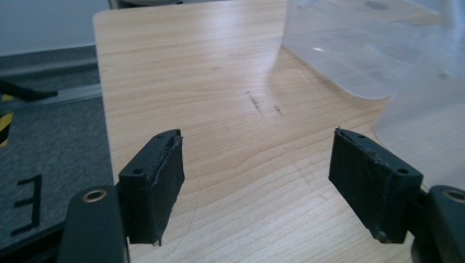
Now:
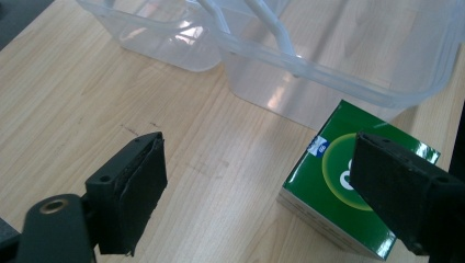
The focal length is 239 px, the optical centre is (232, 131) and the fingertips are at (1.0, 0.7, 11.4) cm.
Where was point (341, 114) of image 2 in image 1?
out of view
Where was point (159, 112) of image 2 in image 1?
[289, 104]
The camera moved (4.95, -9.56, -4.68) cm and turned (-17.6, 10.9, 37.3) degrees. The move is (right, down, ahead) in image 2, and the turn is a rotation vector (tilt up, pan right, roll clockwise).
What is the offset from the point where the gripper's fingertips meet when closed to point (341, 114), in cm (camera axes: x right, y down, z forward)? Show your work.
Match in image 1: out of view, so can't triangulate
Depth by eye: about 18.1 cm
Right of the camera = (x - centre x) * depth / focal length = (341 - 232) * 18.1 / 239 = 8.3 cm
Down from the camera = (y - centre y) * depth / focal length = (114 - 131) * 18.1 / 239 = -1.3 cm
From the fingertips = (right, down, depth) - fingertips = (8.3, -1.3, 18.1) - (1.0, 0.7, 11.4) = (7.3, -2.0, 6.7) cm
Would the fingertips close on that exact spot? no
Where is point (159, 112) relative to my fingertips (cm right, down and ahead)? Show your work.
Match in image 1: (289, 104)
Lens distortion: small
Corrected for the turn = (289, 104) rotated by (17.6, -10.9, -37.3) degrees = (194, 13)
Shift in y = 13 - 112 = -99 px
Pixels from centre = 13 - 131 = -118 px
Depth = (focal length * move down - pixels from centre * move ahead) / shift = (239 * (-9.56) - (-118) * (-4.68)) / (-99) = (-2284.84 - 552.24) / (-99) = -2837.08 / (-99) = 28.7 cm
Right of the camera = (x - centre x) * depth / focal length = (159 - 232) * 28.7 / 239 = -8.8 cm
Down from the camera = (y - centre y) * depth / focal length = (112 - 131) * 28.7 / 239 = -2.3 cm
From the fingertips = (right, down, depth) - fingertips = (-8.8, -2.3, 28.7) - (1.0, 0.7, 11.4) = (-9.8, -3.0, 17.3) cm
Would the fingertips close on that exact spot? no
